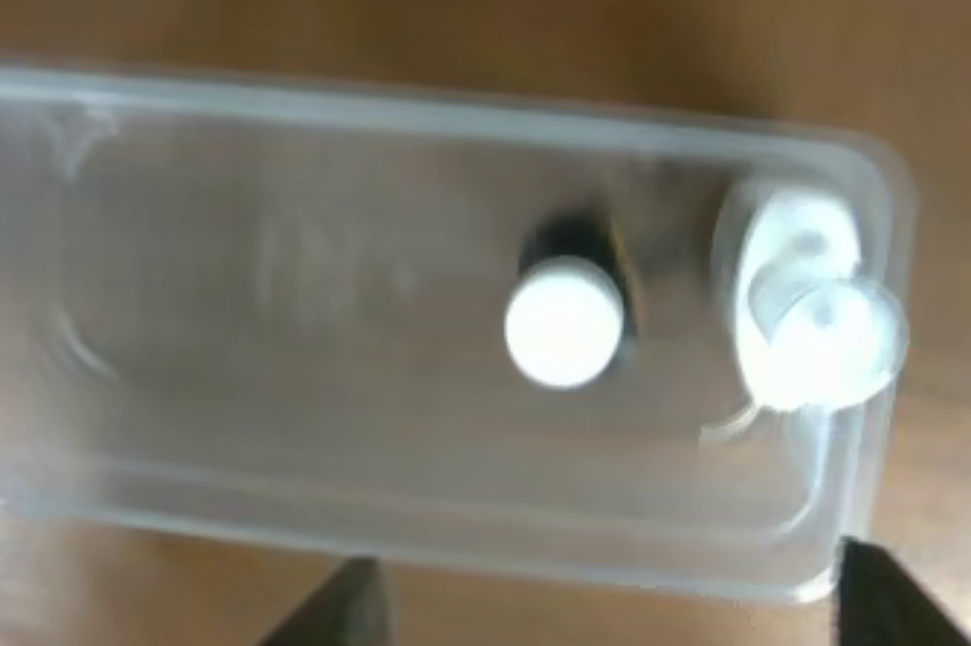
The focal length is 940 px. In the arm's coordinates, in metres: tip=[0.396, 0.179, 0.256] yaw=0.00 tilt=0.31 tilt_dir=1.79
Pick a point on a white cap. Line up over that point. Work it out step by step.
White cap: pixel (566, 314)
Where the gripper would land: (616, 326)
Gap right in the image ~ -0.013 m
Gap up in the image ~ 0.003 m
Image right, in the arm's axes = (cos(yaw), sin(yaw)) = (cos(0.00), sin(0.00)) = (1.000, 0.000)
Image up, in the arm's axes = (-sin(yaw), cos(yaw)) = (0.000, 1.000)
Move = gap right * image right + gap up * image up = -0.013 * (1.000, 0.000) + 0.003 * (0.000, 1.000) = (-0.013, 0.003) m
Goal = tip + move = (0.396, 0.179) + (-0.013, 0.003) = (0.383, 0.182) m
Length of the move = sqrt((-0.013)**2 + 0.003**2) = 0.013 m
Lined up to begin with (within 0.02 m)? 0.013 < 0.02, so yes
